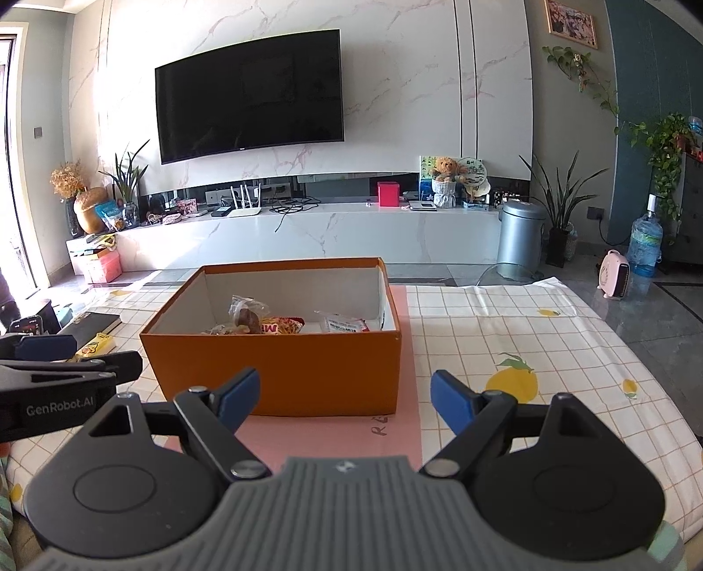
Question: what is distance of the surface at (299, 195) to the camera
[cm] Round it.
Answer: Maybe 198 cm.

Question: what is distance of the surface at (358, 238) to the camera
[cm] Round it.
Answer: Maybe 180 cm.

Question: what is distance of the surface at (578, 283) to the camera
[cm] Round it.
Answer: Maybe 155 cm.

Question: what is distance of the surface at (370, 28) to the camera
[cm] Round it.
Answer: Maybe 143 cm.

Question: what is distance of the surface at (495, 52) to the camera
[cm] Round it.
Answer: Maybe 142 cm.

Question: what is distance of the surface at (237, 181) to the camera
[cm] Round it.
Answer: Maybe 192 cm.

